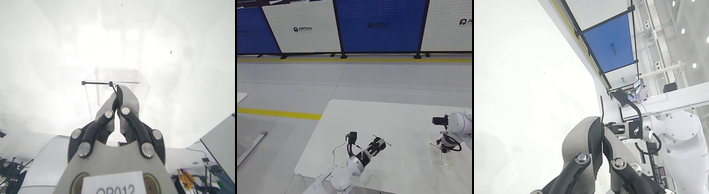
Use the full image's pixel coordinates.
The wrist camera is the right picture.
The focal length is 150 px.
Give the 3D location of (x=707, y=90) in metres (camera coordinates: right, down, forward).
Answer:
(2.076, -0.134, 2.458)

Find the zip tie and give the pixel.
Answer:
(601, 107)

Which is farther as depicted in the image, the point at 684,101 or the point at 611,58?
the point at 611,58

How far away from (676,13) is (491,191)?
5497mm

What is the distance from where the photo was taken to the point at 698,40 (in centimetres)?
355.1

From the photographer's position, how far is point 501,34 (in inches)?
10.81

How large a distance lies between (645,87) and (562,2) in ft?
10.252

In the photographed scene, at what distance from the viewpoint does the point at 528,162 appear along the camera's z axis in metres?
0.234

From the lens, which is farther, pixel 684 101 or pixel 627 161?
pixel 684 101

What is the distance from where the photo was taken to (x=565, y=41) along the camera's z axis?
1.853ft

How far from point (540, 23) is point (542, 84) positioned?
0.180 m

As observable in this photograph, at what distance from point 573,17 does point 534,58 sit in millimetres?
2327

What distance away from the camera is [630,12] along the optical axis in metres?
2.550

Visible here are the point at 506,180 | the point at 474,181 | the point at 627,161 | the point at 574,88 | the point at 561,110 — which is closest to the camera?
the point at 627,161

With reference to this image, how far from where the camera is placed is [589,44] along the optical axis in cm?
281.8

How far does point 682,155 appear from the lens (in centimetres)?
31.7

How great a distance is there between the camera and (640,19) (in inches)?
173.50

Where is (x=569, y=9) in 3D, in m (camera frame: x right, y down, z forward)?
(-0.314, -1.235, 2.287)
